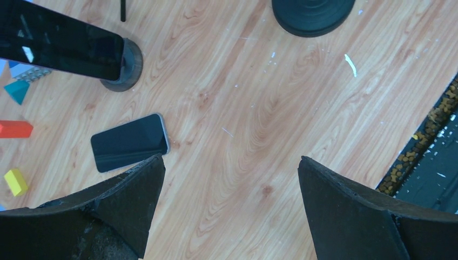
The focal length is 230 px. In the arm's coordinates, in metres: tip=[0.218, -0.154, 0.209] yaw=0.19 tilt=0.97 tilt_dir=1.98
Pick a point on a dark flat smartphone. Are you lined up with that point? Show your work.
Dark flat smartphone: pixel (129, 142)
Going straight down, the gripper lands at: (271, 150)
Gap right in the picture ~ -0.238 m
Gap up in the picture ~ 0.008 m
Picture right, in the arm's axes = (cos(yaw), sin(yaw)) = (cos(0.19), sin(0.19)) = (0.982, 0.189)
Picture up, in the arm's axes = (-sin(yaw), cos(yaw)) = (-0.189, 0.982)
Move = gap right * picture right + gap up * picture up = -0.238 * (0.982, 0.189) + 0.008 * (-0.189, 0.982) = (-0.235, -0.037) m
Target = tip + move = (0.218, -0.154) + (-0.235, -0.037) = (-0.017, -0.191) m
Length of the move = sqrt((-0.235)**2 + (-0.037)**2) = 0.238 m
Lined up (within 0.02 m)? 0.238 >= 0.02, so no
